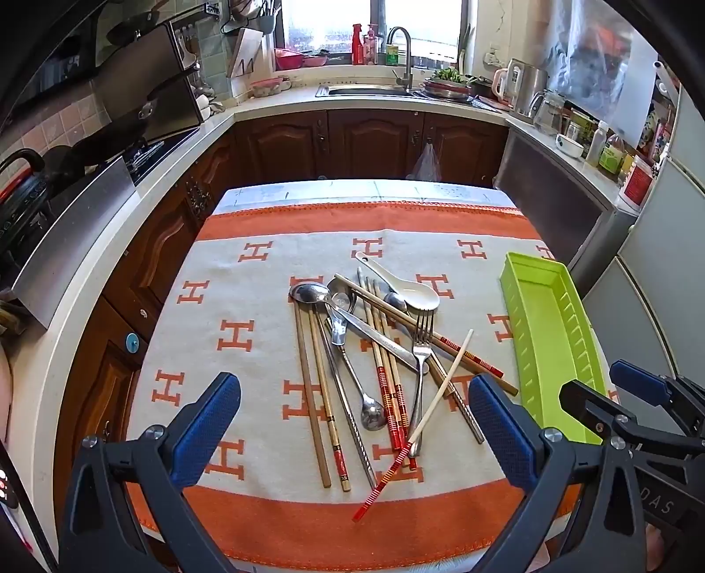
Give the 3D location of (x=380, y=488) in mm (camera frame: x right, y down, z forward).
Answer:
(26, 171, 202)

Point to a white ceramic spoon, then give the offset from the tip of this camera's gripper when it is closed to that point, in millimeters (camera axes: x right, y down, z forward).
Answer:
(409,289), offset (76, -48, 217)

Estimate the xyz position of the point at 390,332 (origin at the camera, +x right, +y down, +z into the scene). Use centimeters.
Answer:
(4.7, 3.9, 31.6)

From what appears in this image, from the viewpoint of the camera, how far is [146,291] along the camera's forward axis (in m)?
0.431

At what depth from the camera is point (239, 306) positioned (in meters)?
0.339

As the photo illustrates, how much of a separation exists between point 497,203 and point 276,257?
48.2cm

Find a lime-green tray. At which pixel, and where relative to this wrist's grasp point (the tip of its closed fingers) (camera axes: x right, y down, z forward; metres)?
(549, 334), offset (0.278, 0.015, 0.174)

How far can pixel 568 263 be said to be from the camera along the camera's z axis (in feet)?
2.087

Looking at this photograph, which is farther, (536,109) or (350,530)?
(536,109)

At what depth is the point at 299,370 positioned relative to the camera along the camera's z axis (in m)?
0.286

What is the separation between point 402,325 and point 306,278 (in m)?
0.145

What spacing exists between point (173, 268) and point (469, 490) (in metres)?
0.678

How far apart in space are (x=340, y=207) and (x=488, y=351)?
346mm

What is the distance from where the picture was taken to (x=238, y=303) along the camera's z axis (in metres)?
0.342

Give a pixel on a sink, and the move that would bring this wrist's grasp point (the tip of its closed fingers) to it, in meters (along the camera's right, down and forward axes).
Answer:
(370, 90), offset (0.090, -1.011, 0.858)

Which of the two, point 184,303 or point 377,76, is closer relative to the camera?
point 184,303

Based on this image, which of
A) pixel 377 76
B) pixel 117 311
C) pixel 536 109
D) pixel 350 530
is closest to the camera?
pixel 350 530

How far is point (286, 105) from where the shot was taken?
0.765 m

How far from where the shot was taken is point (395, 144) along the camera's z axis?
92.8 cm

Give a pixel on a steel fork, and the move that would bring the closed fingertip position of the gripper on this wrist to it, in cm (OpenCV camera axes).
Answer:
(422, 347), offset (8.1, 2.0, 16.5)

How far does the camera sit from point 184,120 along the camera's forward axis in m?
0.669
